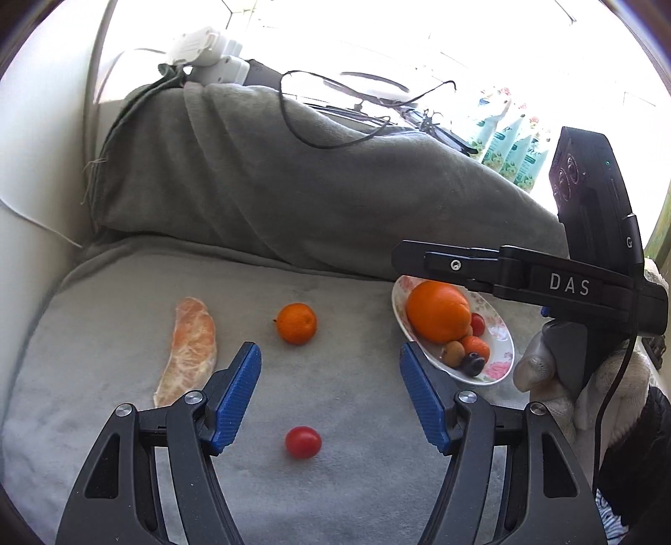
Which of the surface at (425, 86) and the surface at (465, 308) is at the front, depth-wise?
=> The surface at (465, 308).
I'd like the distance from the camera to the surface at (349, 402).
=> 19.6 cm.
Is the surface at (322, 491) or the surface at (282, 253) the nearer one?
=> The surface at (322, 491).
what is distance of the surface at (308, 350) to the camera
=> 22.9 cm.
How far back from the lens is the surface at (366, 235)?
=> 29.7 cm.
How far is the surface at (366, 235) located from the surface at (308, 350)?
=> 14.8 cm.
